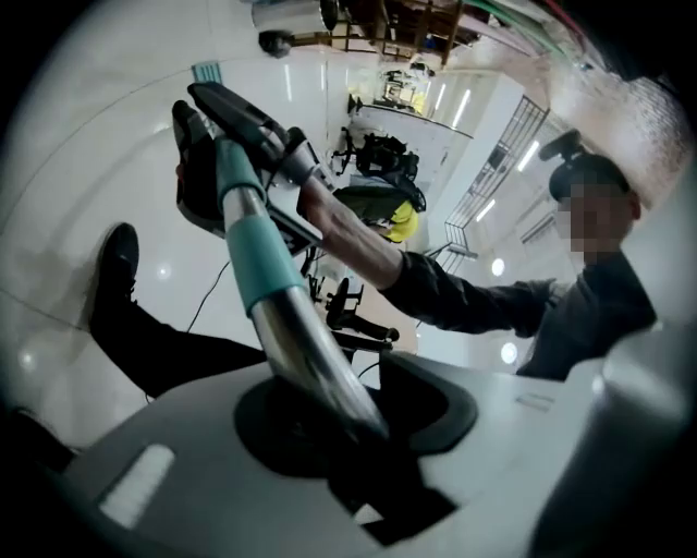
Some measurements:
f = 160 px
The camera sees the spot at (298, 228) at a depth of 140 mm.
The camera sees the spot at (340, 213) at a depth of 185 mm.
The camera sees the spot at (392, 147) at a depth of 1770 mm.
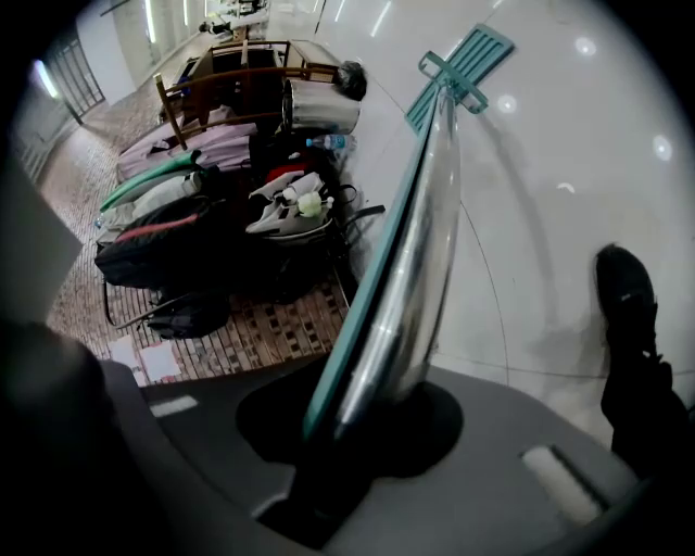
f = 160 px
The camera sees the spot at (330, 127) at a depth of 568 mm.
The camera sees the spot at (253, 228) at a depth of 592 mm.
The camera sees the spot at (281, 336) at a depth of 876 mm.
